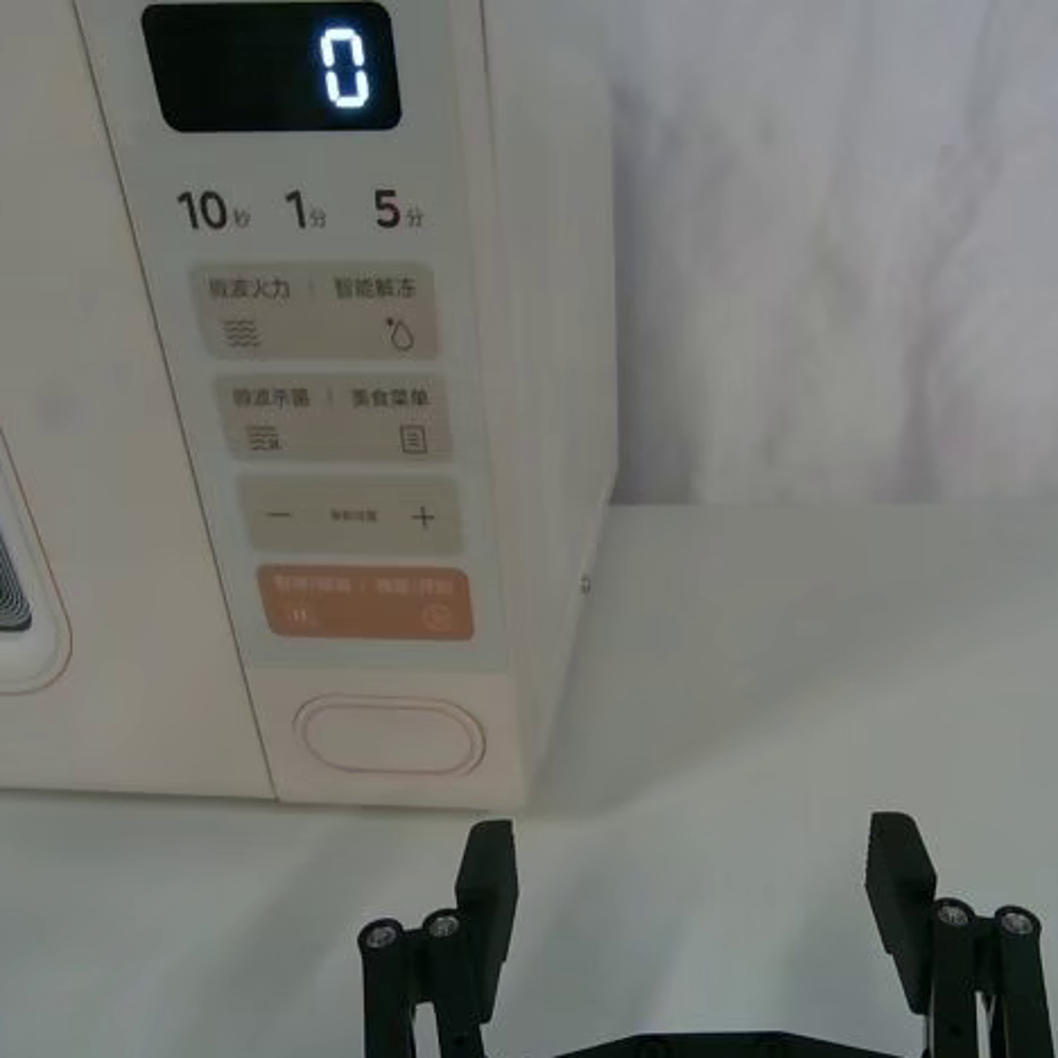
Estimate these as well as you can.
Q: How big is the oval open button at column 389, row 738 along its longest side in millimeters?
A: 56
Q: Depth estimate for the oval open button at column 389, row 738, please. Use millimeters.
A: 265
